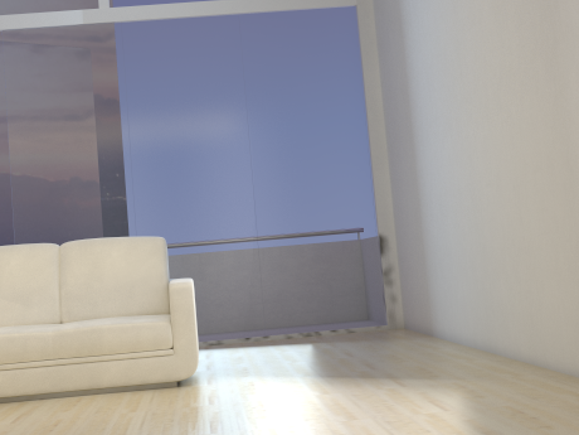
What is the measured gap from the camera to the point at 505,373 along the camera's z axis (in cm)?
541

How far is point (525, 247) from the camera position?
5.65m

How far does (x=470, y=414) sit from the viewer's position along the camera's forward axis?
13.8 feet

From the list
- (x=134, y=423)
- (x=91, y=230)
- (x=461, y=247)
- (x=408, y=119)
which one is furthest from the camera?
(x=91, y=230)

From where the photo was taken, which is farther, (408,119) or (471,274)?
(408,119)

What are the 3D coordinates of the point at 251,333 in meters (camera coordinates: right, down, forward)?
(-0.32, 0.95, 9.26)

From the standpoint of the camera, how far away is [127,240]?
675 centimetres

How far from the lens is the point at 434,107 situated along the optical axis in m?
7.40

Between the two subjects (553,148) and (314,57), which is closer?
(553,148)

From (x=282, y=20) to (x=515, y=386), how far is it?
5.20 metres

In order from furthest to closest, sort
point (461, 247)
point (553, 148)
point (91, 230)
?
point (91, 230) → point (461, 247) → point (553, 148)

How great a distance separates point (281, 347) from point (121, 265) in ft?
6.69

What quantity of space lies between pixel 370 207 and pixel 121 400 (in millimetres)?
4152

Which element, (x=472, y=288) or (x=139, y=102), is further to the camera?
(x=139, y=102)

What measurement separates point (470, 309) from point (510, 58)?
1.92 metres

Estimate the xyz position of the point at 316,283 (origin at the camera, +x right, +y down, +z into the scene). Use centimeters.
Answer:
(22, 54, 932)

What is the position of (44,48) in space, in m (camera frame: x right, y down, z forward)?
(-2.05, -1.41, 9.23)

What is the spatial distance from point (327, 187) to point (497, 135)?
351 cm

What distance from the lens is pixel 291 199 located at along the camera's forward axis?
30.6ft

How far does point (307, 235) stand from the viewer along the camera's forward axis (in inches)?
367

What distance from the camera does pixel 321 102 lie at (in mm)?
9399

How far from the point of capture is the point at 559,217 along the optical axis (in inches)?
200

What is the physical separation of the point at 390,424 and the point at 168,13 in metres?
5.91
